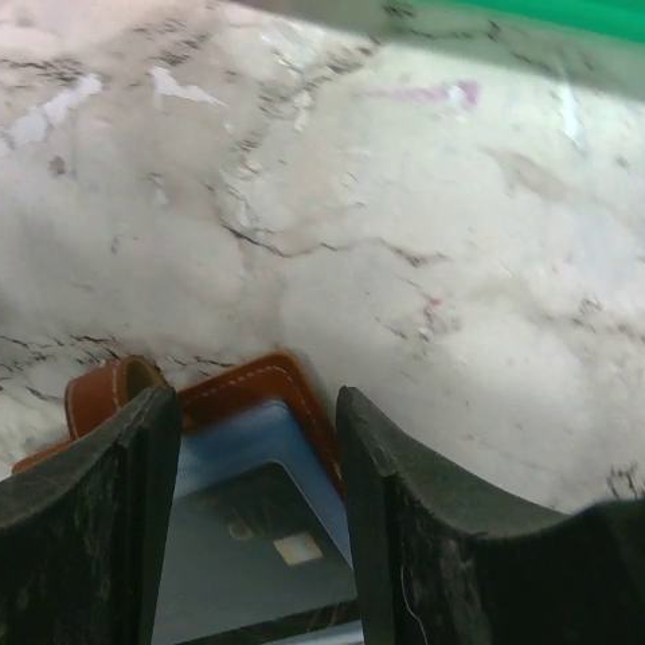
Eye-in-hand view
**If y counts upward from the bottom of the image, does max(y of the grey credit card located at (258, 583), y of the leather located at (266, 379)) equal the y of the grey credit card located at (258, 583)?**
No.

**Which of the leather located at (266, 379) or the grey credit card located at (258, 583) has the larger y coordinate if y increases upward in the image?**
The leather.

